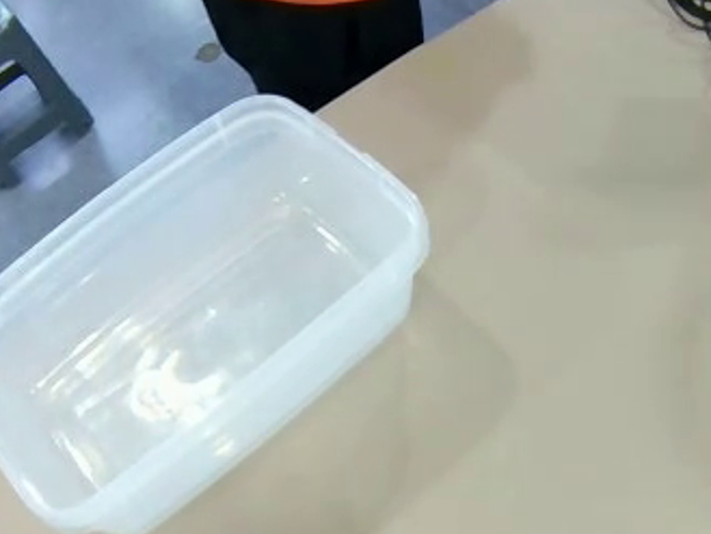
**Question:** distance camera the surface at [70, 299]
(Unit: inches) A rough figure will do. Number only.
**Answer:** 24

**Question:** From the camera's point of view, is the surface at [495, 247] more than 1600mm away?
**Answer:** No

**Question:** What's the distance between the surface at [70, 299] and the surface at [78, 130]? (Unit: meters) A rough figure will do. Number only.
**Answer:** 1.67

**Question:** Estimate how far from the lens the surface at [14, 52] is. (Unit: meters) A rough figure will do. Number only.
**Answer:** 1.82

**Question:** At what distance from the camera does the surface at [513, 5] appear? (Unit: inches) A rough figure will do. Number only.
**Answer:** 32

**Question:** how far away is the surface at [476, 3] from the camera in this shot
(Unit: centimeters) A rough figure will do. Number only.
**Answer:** 220

